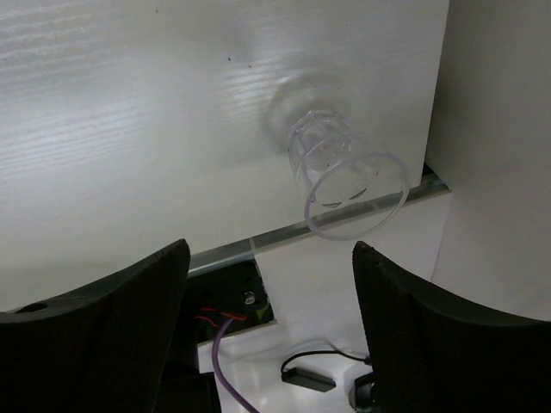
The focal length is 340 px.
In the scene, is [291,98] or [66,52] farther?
[291,98]

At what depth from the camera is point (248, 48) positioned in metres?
0.191

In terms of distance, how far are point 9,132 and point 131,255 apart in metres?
0.119

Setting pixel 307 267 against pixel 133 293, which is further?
pixel 307 267

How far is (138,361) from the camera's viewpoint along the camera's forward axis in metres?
0.100

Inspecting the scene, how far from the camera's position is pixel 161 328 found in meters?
0.119

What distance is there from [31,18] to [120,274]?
0.140m

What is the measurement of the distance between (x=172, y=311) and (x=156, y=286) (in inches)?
0.82

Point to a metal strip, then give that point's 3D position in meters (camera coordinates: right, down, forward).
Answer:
(224, 251), at (-0.051, 0.041, 0.293)

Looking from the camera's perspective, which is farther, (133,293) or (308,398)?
(308,398)

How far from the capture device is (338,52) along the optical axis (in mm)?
205

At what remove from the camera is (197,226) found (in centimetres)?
26.7

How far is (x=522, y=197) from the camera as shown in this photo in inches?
9.05

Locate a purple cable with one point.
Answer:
(216, 363)

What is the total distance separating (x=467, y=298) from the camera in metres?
0.342

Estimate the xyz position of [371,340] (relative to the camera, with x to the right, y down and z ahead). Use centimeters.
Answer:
(3.2, 4.9, 12.1)

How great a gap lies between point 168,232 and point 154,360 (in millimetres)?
160

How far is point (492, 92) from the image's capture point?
226 mm

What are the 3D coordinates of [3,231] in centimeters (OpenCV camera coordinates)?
(-18.8, 1.8, 22.5)
